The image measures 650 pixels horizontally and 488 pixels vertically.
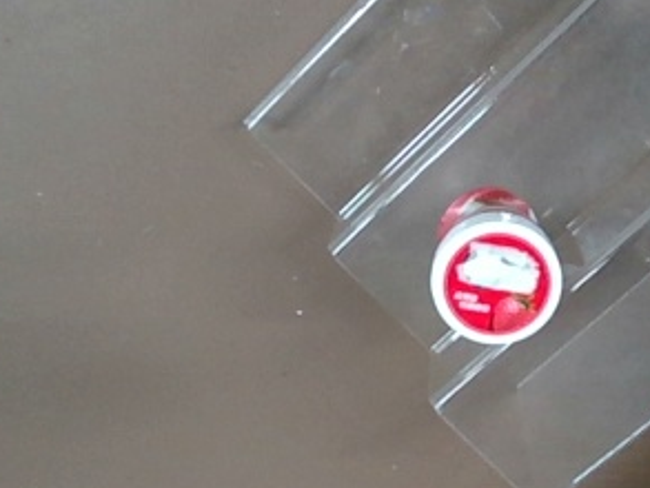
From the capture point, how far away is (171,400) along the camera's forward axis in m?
0.579

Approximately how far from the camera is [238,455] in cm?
58.2

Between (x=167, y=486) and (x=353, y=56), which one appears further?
(x=167, y=486)

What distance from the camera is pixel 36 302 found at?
57.5 cm

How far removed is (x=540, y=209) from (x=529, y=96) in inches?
2.68

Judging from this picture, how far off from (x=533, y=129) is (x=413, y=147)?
0.072 metres

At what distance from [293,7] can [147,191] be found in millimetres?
144

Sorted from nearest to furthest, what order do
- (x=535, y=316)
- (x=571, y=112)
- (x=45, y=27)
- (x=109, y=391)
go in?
(x=535, y=316) < (x=571, y=112) < (x=45, y=27) < (x=109, y=391)

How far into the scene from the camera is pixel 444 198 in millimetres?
442

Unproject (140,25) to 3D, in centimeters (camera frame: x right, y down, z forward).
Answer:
(-10.5, -12.6, 52.0)

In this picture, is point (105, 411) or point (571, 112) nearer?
point (571, 112)

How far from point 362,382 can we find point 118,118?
0.222 m

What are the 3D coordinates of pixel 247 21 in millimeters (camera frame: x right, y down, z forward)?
(-43, -128, 510)

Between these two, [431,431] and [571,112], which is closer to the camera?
[571,112]

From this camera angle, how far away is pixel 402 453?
0.565 meters

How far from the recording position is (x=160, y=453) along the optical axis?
590 millimetres

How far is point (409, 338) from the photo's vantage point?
545 mm

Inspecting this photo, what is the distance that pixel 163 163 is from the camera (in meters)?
0.539

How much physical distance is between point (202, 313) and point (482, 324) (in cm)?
24.9

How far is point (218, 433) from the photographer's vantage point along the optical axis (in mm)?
581

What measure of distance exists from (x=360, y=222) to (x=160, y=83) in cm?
16.4

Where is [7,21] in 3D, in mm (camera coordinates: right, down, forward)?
(-183, -129, 532)

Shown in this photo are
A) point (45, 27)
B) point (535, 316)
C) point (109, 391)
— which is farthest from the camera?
point (109, 391)
